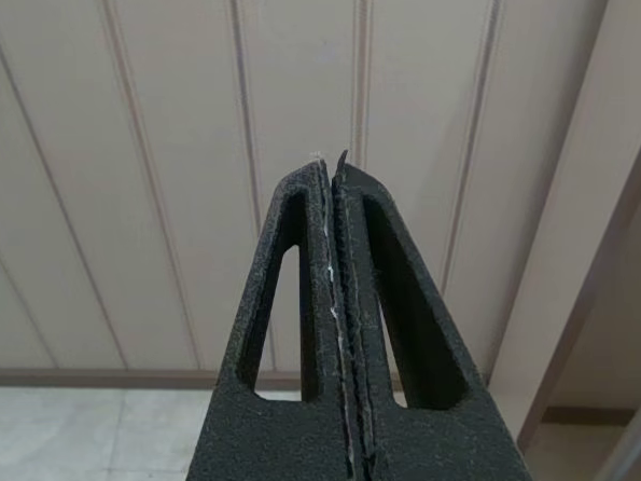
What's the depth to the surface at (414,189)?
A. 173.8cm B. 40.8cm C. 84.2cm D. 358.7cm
C
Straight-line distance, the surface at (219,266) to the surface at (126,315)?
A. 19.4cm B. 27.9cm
A
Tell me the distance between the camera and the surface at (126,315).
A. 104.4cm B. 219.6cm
A
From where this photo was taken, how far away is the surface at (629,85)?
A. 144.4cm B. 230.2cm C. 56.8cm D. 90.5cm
C
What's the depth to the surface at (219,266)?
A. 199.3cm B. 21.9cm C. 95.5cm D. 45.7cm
C
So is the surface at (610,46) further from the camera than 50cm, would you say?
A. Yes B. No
A
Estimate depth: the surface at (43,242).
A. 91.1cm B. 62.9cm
A
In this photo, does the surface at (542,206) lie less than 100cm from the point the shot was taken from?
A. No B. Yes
B
